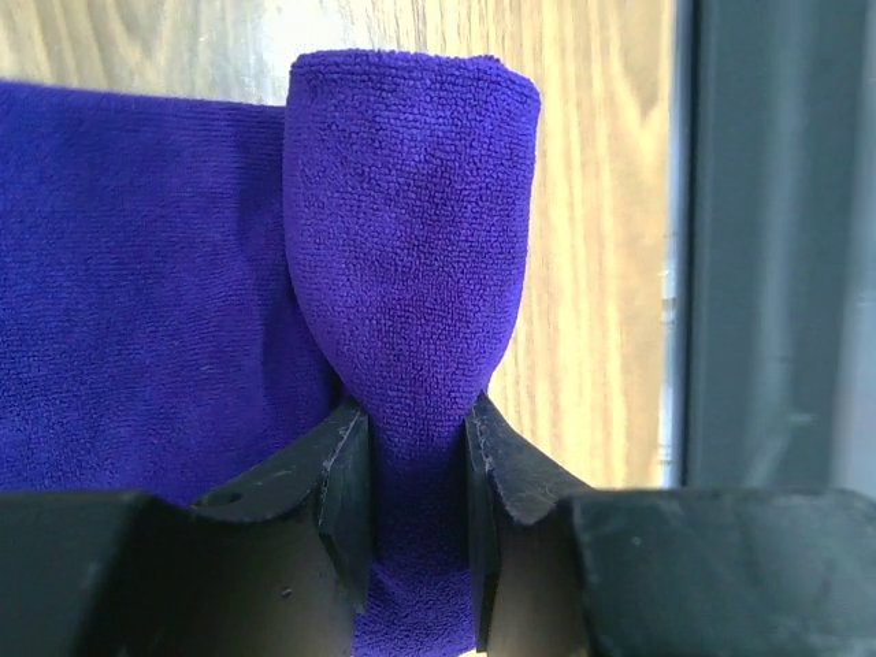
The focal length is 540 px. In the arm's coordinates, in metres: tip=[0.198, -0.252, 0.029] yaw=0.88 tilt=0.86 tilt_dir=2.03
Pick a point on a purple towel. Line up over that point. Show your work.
Purple towel: at (409, 219)
Spot straight below the gripper: (390, 378)
Error right in the picture: about -0.016 m, after correcting for the viewing angle (in raw pixels, the point is right of the landing spot)
Error up in the picture: about 0.045 m
Picture right, in the arm's axes = (cos(yaw), sin(yaw)) = (cos(0.88), sin(0.88)) = (0.637, 0.771)
Picture up, in the arm's axes = (-sin(yaw), cos(yaw)) = (-0.771, 0.637)
Move = error right * picture right + error up * picture up = -0.016 * (0.637, 0.771) + 0.045 * (-0.771, 0.637) = (-0.045, 0.016) m
New position = tip + move = (0.198, -0.252) + (-0.045, 0.016) = (0.153, -0.236) m
Distance to move = sqrt((-0.045)^2 + 0.016^2) = 0.048 m
Lined up before moving (within 0.02 m)? 0.048 >= 0.02, so no
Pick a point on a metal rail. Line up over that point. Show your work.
Metal rail: at (765, 247)
Spot straight below the gripper: (390, 378)
Error right in the picture: about 0.192 m
Error up in the picture: about 0.045 m
Picture right, in the arm's axes = (cos(yaw), sin(yaw)) = (cos(0.88), sin(0.88)) = (0.637, 0.771)
Picture up, in the arm's axes = (-sin(yaw), cos(yaw)) = (-0.771, 0.637)
Move = error right * picture right + error up * picture up = 0.192 * (0.637, 0.771) + 0.045 * (-0.771, 0.637) = (0.088, 0.177) m
New position = tip + move = (0.198, -0.252) + (0.088, 0.177) = (0.286, -0.075) m
Distance to move = sqrt(0.088^2 + 0.177^2) = 0.198 m
Lined up before moving (within 0.02 m)? 0.198 >= 0.02, so no
